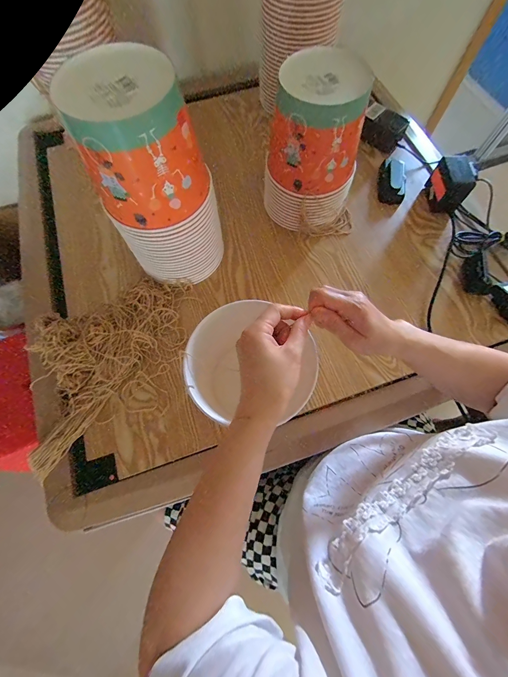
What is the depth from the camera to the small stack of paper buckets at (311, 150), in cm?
48.6
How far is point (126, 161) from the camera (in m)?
0.35
